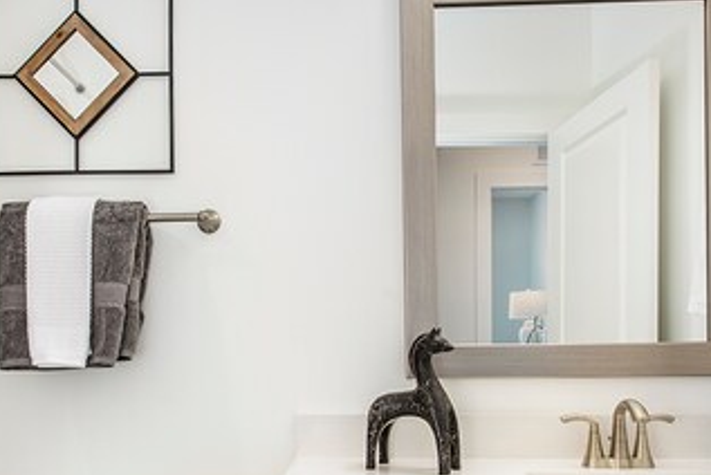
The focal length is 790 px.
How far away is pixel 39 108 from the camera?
68.2 inches

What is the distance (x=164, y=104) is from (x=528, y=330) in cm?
91

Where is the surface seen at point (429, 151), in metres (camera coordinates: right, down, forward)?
(0.15, -0.18, 1.71)

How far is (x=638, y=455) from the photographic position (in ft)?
5.19

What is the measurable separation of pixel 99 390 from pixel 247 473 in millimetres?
369

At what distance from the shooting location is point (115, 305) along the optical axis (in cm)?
155

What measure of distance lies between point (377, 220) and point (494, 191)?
0.25m

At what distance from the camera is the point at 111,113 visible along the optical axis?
1.74 metres

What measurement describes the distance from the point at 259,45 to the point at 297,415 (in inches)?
31.5

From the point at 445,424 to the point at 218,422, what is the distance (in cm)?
50

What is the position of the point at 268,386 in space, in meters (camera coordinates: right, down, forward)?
(-0.19, 0.32, 1.68)

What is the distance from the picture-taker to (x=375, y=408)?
1.53m

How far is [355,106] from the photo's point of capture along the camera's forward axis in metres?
1.74

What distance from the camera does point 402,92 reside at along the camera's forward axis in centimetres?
172

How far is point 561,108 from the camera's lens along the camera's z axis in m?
1.71

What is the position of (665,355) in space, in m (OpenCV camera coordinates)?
(0.64, 0.25, 1.66)

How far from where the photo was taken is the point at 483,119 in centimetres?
172

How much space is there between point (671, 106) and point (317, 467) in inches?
41.0
